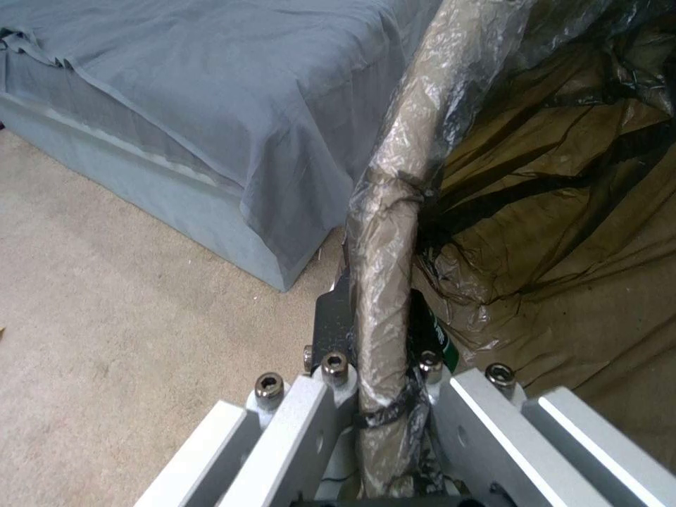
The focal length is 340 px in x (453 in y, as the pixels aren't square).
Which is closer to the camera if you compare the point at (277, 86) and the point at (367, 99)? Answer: point at (277, 86)
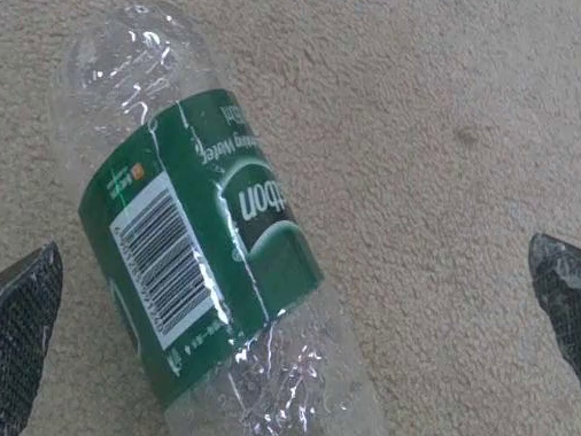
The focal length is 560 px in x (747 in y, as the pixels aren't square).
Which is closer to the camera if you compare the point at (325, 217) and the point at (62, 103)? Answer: point at (62, 103)
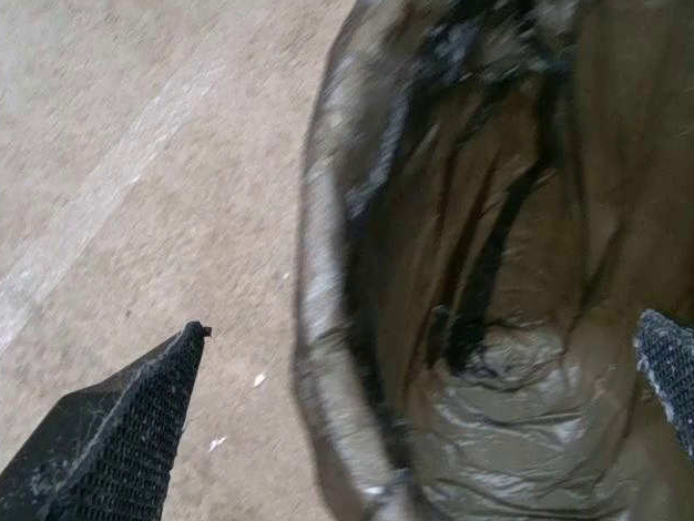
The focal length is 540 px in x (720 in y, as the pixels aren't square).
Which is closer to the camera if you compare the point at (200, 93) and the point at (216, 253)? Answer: point at (216, 253)
